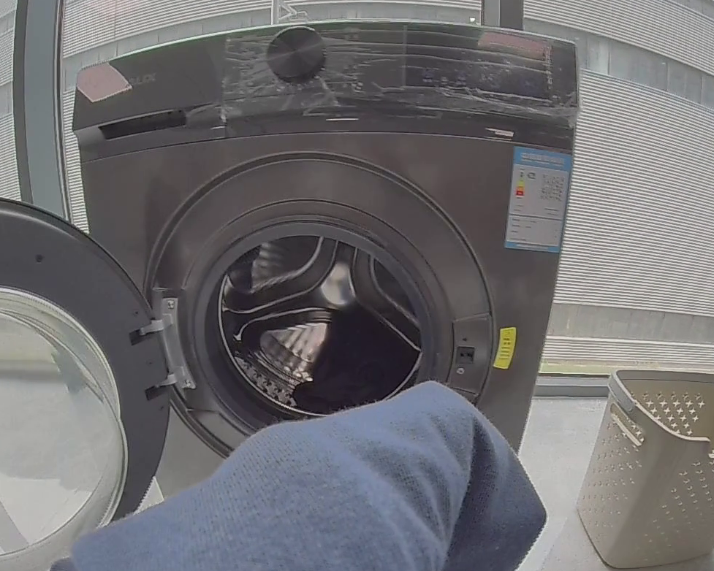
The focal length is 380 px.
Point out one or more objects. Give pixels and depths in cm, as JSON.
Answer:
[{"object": "drum", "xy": [357, 363], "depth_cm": 65.8}]

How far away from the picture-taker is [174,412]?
0.505 metres

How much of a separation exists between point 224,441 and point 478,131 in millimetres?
527

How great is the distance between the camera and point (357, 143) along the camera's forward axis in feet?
1.297

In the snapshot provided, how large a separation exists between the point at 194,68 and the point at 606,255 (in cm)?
131.4

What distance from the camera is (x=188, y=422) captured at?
512mm

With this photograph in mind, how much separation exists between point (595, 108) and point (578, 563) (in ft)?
4.233

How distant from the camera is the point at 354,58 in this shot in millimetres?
371

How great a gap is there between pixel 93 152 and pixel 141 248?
0.453 feet

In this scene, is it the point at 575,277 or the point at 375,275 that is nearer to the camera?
the point at 375,275

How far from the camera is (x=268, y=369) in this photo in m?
0.730

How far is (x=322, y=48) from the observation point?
361 millimetres

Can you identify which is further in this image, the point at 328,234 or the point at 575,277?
the point at 575,277

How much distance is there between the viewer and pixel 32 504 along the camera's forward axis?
30.3cm

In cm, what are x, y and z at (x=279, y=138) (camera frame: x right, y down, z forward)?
(-8.2, -15.8, 40.0)

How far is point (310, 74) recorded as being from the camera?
1.216ft

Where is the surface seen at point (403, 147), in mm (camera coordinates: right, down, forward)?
(46, -144, 393)

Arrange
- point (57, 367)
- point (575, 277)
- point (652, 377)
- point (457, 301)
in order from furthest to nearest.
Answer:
point (575, 277), point (652, 377), point (457, 301), point (57, 367)
